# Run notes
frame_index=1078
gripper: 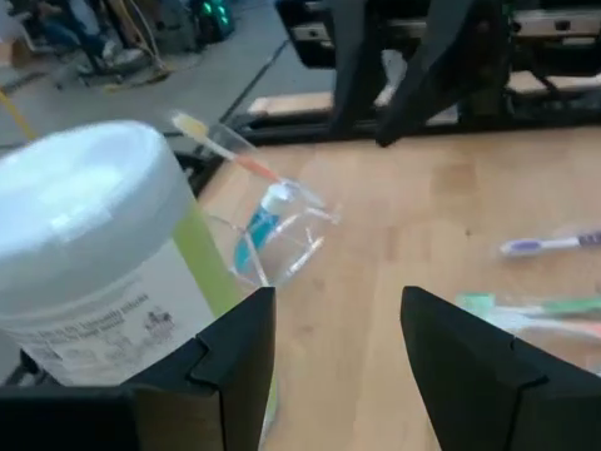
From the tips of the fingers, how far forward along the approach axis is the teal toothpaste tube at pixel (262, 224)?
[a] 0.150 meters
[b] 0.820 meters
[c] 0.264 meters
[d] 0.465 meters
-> c
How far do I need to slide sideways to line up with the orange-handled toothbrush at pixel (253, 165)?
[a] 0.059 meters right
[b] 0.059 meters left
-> b
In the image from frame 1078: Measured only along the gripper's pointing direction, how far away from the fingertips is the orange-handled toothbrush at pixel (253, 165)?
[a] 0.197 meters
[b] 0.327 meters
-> b
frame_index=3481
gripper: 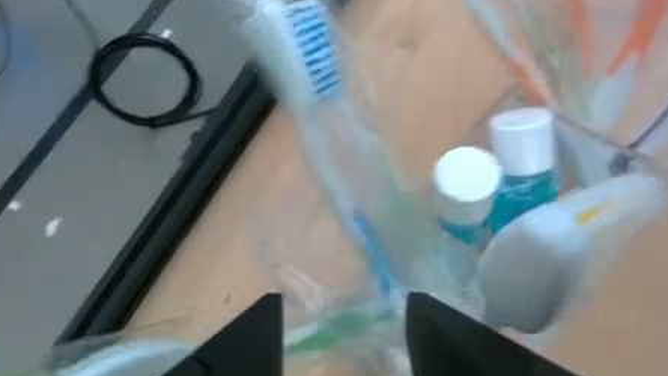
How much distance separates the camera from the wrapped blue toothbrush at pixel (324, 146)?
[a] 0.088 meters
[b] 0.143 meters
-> b
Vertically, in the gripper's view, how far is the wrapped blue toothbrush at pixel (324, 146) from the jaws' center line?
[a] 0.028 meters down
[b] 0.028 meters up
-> b
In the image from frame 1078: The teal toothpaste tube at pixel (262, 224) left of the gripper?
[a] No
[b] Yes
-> b
